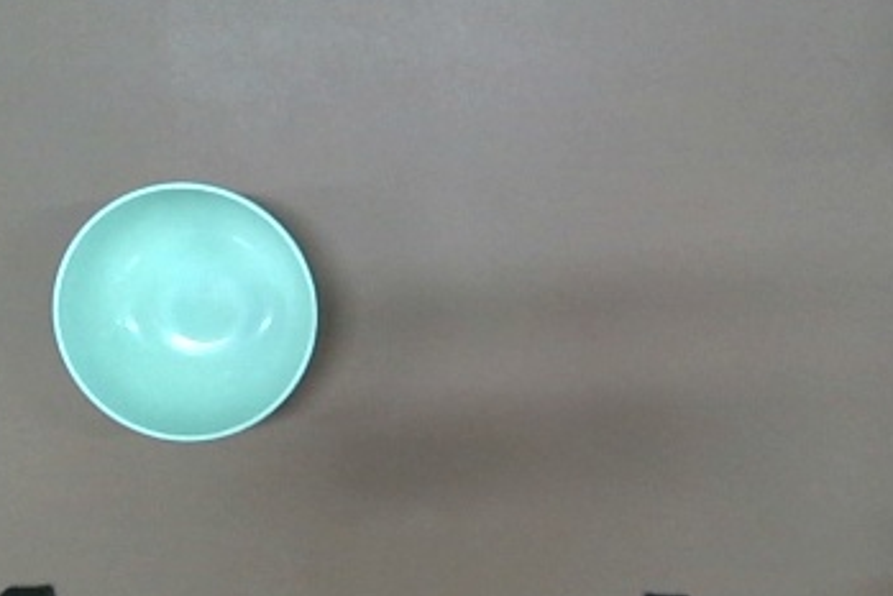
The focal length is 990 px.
Edge to edge, the bowl at column 188, row 313 spans 135 mm.
The estimated depth of the bowl at column 188, row 313 from the camera is 549 mm.
